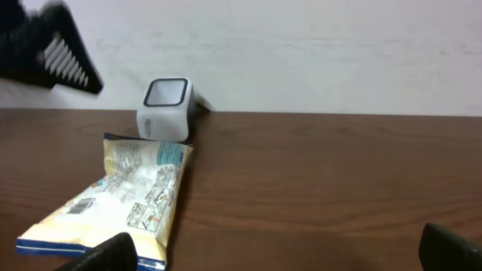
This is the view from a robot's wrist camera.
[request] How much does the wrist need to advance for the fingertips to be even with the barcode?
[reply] 6.7 inches.
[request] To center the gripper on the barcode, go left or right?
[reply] Left.
